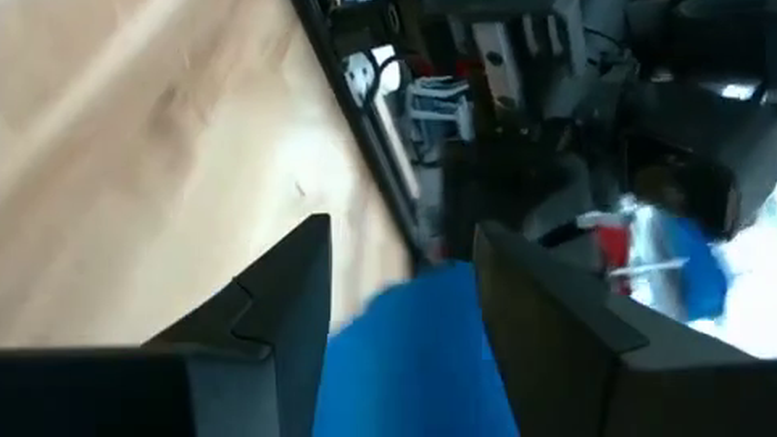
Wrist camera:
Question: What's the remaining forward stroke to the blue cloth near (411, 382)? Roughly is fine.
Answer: Something like 1 inch.

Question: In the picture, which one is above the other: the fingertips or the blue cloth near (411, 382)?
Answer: The fingertips appear above the blue cloth near (411, 382) in the picture.

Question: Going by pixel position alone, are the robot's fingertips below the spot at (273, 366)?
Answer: No.

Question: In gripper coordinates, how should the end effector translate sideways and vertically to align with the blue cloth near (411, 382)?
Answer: It's 0.5 centimetres right and 6.1 centimetres down in the gripper's frame.

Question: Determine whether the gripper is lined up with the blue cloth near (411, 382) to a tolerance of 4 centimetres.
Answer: no

